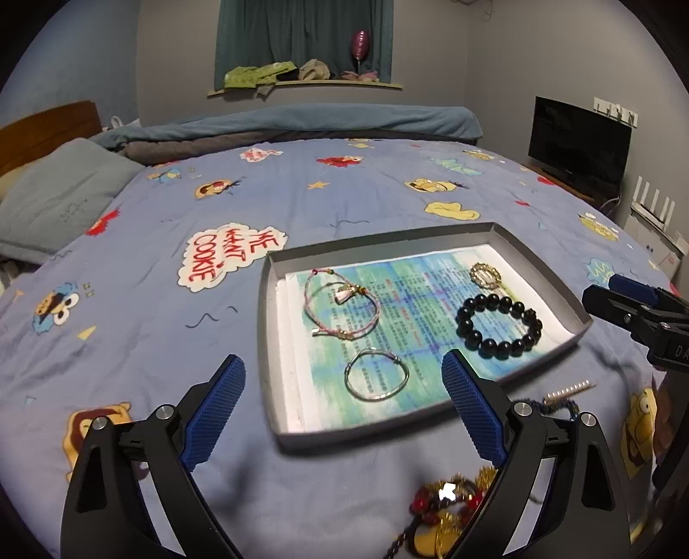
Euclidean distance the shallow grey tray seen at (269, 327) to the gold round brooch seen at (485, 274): 239 mm
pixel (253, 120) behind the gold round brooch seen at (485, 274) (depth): 590 mm
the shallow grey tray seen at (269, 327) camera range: 213 mm
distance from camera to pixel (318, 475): 133 mm
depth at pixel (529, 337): 191 mm
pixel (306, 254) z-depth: 277 mm
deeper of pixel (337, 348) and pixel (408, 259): pixel (408, 259)
